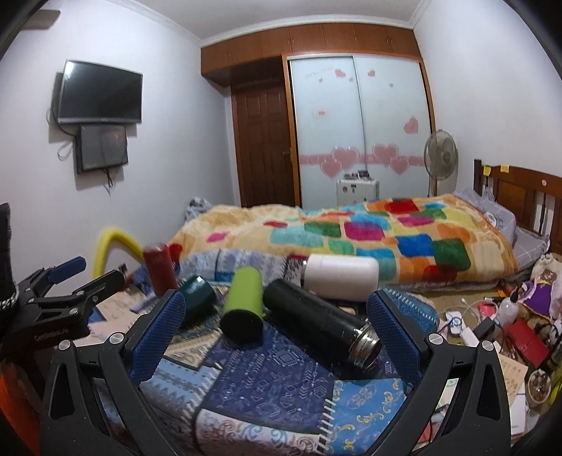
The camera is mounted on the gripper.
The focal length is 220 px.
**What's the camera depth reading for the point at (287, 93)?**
Its depth is about 1.89 metres.

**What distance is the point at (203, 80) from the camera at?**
The depth is 2.07 metres.

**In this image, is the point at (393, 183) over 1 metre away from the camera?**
yes

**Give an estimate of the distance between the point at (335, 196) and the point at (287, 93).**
roughly 1.19 metres

